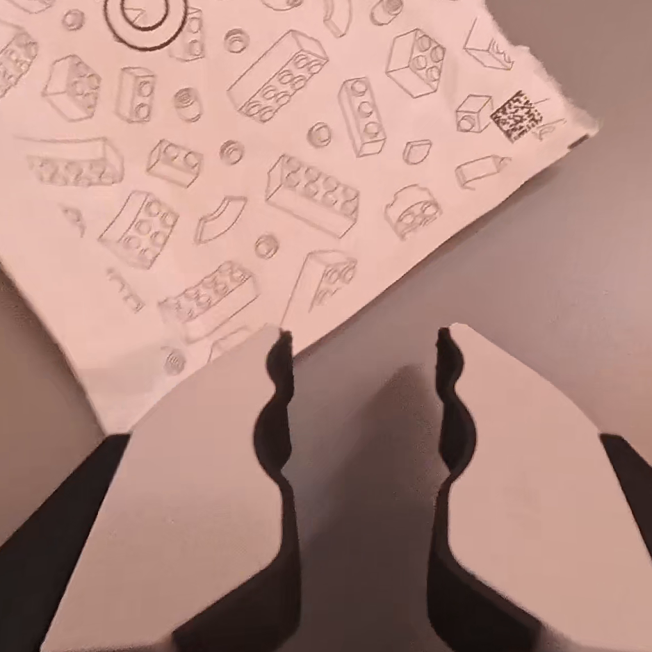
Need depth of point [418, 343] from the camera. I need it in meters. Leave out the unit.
0.167
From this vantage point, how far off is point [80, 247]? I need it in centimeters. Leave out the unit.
17.5
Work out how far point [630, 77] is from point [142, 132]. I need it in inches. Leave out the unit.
5.9
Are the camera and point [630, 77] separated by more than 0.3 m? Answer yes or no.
no
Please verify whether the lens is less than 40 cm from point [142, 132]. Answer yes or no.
yes
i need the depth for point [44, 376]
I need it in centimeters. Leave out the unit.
18.6
